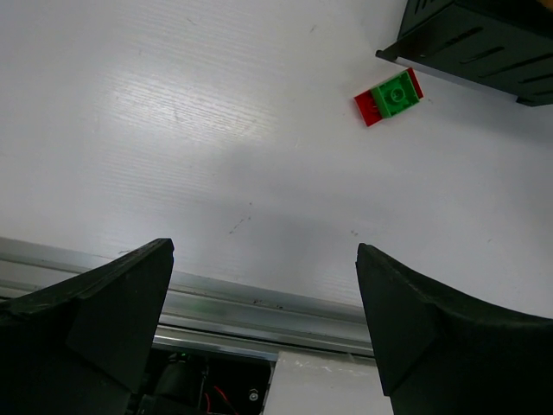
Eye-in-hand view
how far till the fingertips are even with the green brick About 0.208 meters.
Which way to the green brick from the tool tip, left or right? Right.
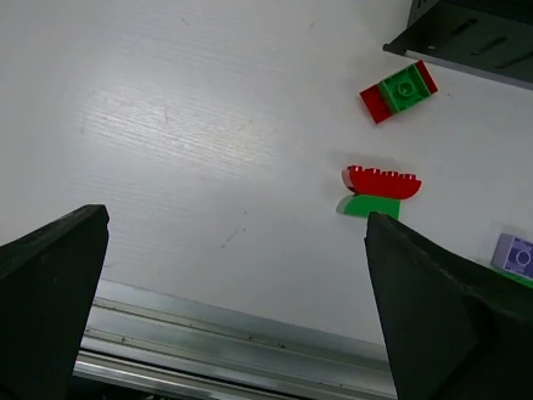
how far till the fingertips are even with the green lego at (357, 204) About 0.153 meters.
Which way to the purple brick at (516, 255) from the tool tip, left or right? Right.
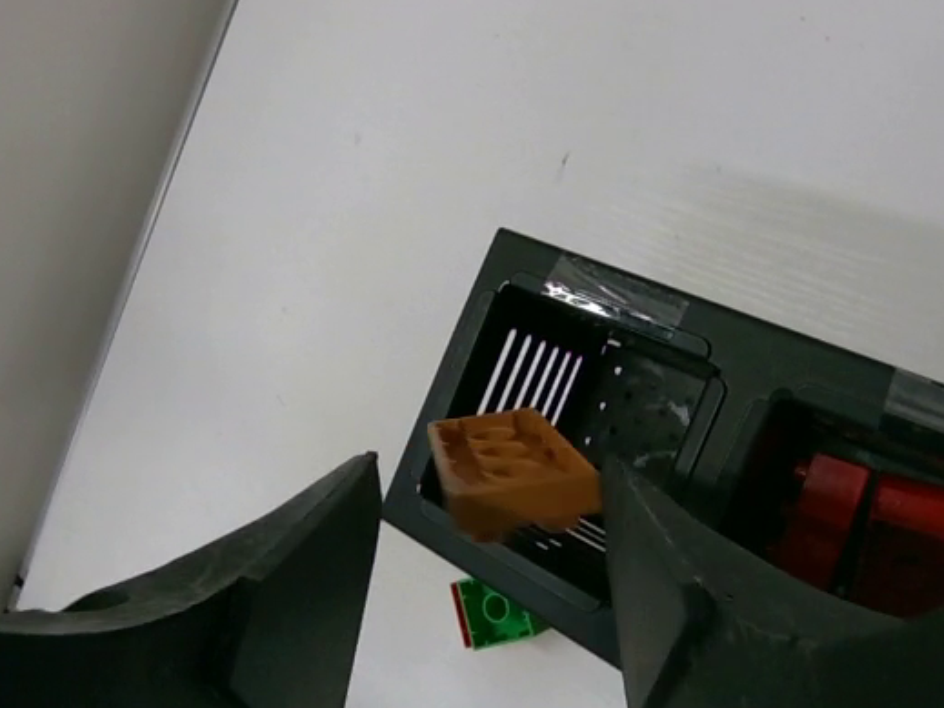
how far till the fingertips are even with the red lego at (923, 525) About 0.039 meters.
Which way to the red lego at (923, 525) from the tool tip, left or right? Right.
